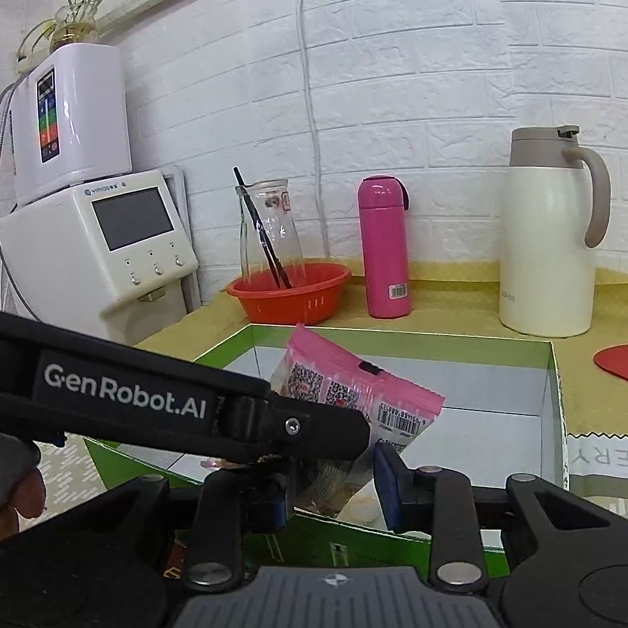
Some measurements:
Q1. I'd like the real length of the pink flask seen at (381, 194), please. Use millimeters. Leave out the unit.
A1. 204

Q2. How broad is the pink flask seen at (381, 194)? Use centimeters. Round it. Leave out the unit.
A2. 6

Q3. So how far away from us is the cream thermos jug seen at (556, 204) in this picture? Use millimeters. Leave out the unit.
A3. 437

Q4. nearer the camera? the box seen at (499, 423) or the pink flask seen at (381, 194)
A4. box

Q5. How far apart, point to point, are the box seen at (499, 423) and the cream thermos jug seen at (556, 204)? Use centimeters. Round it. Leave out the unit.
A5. 28

